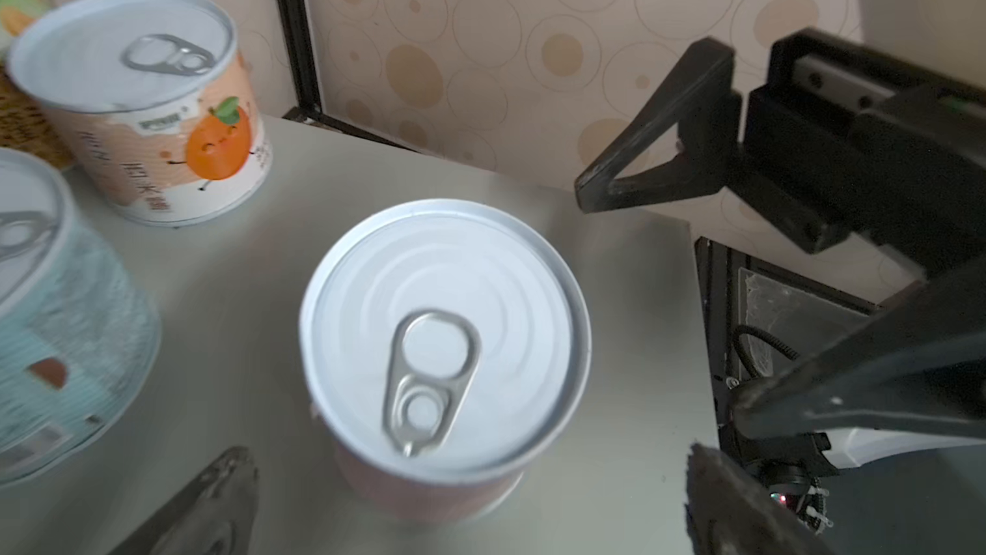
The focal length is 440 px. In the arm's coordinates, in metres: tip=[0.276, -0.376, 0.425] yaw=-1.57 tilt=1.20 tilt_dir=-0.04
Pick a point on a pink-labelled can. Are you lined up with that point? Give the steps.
Pink-labelled can: at (444, 346)
Where the gripper would land, going straight down: (468, 475)
Gap right in the image ≈ -0.007 m
Gap up in the image ≈ 0.027 m
Image right, in the arm's axes = (cos(yaw), sin(yaw)) = (cos(-1.57), sin(-1.57)) = (0.001, -1.000)
Image up, in the arm's axes = (-sin(yaw), cos(yaw)) = (1.000, 0.001)
Move = gap right * image right + gap up * image up = -0.007 * (0.001, -1.000) + 0.027 * (1.000, 0.001) = (0.027, 0.007) m
New position = tip + move = (0.276, -0.376) + (0.027, 0.007) = (0.303, -0.369) m
Length of the move = sqrt(0.027^2 + 0.007^2) = 0.028 m
Lined up (within 0.02 m)? 0.028 >= 0.02, so no
